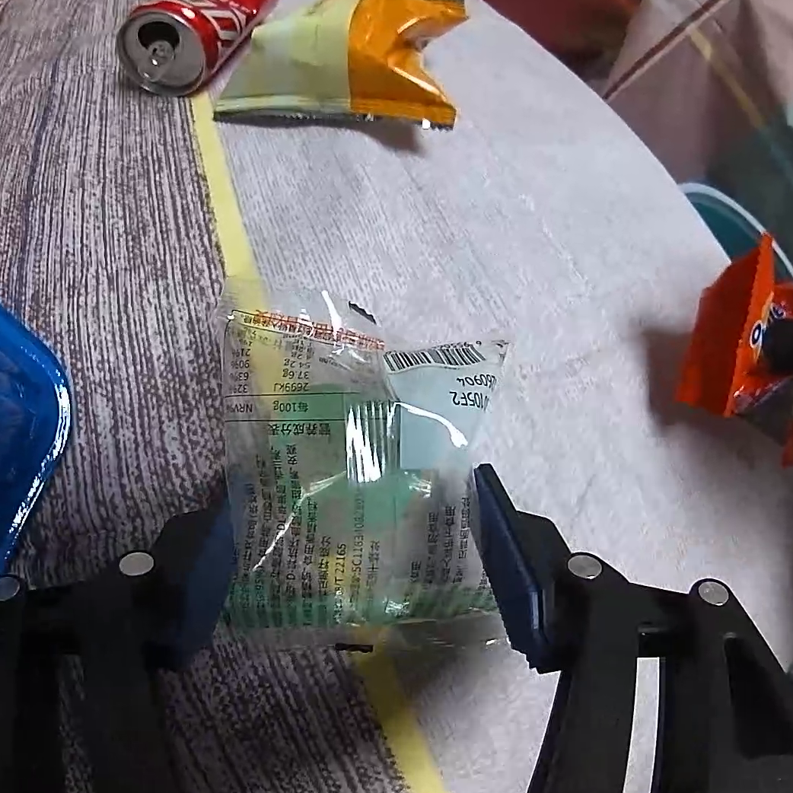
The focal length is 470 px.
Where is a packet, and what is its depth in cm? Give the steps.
Pixel: (347, 437)
Opposite edges: (225, 460), (470, 471)
Size in pixels = sqrt((470 - 225)**2 + (471 - 460)**2) = 245 px
Actual size ~ 5.8 cm
Depth = focal length * actual size / size in pixels = 470 * 5.8 / 245 = 11.1 cm
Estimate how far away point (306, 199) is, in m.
0.173
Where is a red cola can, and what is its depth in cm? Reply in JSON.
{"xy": [173, 42], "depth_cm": 17.0}
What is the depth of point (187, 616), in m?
0.068
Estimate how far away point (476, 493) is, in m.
0.107
